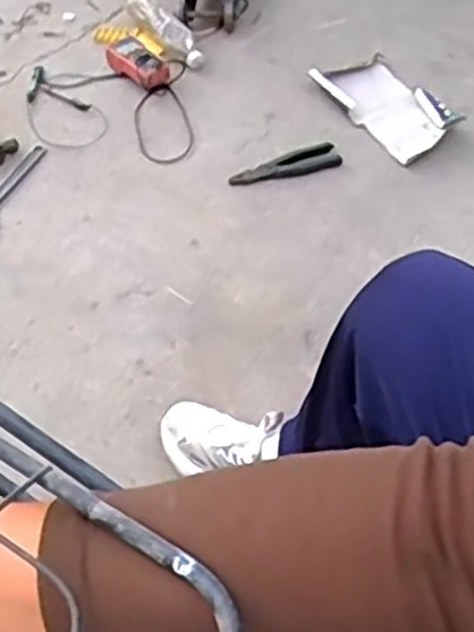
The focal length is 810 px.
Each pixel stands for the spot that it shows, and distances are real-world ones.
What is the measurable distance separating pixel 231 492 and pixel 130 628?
6.4 cm

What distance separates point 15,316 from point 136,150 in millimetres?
367

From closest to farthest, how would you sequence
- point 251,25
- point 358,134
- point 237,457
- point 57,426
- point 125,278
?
point 237,457 < point 57,426 < point 125,278 < point 358,134 < point 251,25

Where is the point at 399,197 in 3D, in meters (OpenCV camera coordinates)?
(0.250, -0.182, 1.267)

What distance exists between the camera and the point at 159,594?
0.30 m

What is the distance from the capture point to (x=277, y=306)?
1166 mm

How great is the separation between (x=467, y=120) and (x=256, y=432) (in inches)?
28.48

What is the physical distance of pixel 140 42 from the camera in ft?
4.71

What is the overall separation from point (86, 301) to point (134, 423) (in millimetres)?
206

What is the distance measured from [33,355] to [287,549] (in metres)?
0.88

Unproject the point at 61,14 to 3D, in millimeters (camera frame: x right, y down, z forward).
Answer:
(-337, -581, 1541)

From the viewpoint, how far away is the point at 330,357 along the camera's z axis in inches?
25.72

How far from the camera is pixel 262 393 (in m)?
1.10

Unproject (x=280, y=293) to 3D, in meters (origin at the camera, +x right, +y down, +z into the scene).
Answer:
(0.063, -0.032, 1.176)

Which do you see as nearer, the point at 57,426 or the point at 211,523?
the point at 211,523

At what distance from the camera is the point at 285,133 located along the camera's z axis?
4.450ft

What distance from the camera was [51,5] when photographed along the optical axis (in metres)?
1.55

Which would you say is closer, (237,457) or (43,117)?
(237,457)

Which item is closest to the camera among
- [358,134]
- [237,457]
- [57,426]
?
[237,457]

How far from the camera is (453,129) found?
1.34 metres

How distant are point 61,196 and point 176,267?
0.24m

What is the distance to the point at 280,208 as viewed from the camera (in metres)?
1.25

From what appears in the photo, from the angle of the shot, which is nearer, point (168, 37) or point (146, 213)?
point (146, 213)
